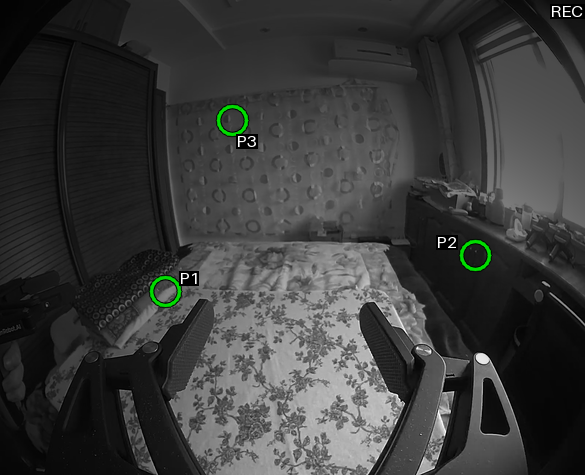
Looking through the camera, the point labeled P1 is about 19.6in away.
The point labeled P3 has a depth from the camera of 76.0in.
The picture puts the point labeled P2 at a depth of 39.9in.
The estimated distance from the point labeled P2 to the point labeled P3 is 90.9in.
